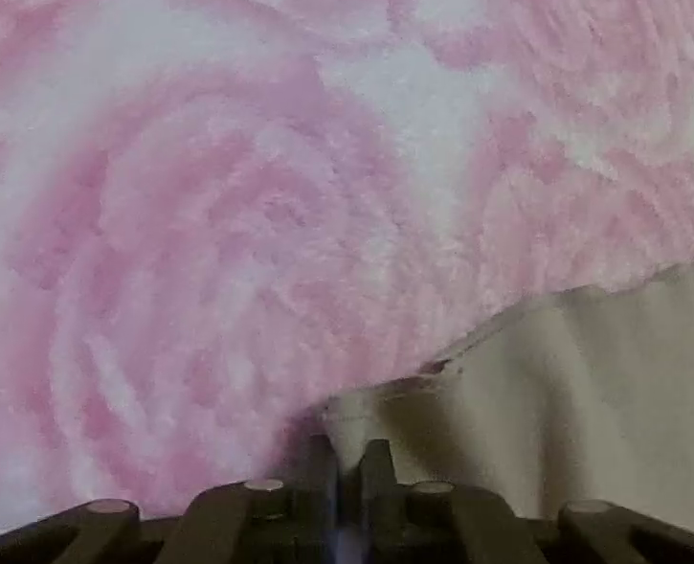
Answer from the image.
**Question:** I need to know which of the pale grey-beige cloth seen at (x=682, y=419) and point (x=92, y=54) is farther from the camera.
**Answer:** The pale grey-beige cloth seen at (x=682, y=419)

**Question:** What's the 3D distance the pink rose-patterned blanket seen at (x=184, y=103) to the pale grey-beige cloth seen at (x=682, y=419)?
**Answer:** 170 mm

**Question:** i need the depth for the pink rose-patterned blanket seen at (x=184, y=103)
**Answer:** 175 mm

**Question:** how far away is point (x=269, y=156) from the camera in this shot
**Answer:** 180 mm

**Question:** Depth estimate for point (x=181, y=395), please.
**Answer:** 153 mm

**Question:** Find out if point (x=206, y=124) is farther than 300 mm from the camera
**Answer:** No

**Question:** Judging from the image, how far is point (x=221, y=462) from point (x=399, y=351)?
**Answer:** 53 mm

